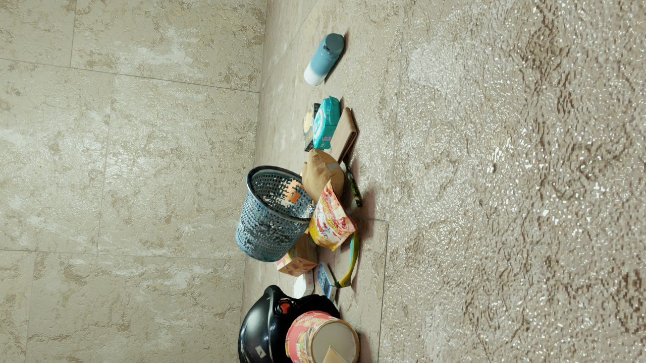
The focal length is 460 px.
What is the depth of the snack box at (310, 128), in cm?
137.9
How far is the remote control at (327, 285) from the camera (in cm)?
115.2
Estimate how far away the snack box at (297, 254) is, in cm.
132.8
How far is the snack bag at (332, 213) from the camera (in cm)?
103.3
